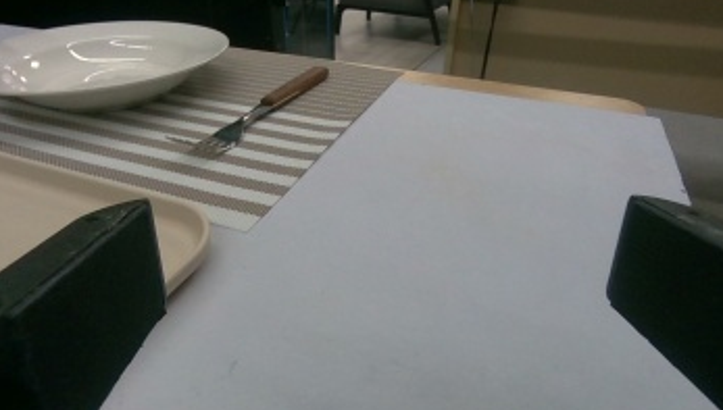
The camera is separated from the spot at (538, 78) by 1432 mm.
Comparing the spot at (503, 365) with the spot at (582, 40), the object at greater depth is the spot at (582, 40).
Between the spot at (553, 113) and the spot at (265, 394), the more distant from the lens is the spot at (553, 113).
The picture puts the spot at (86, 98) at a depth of 328 mm.
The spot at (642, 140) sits 338 mm from the camera.
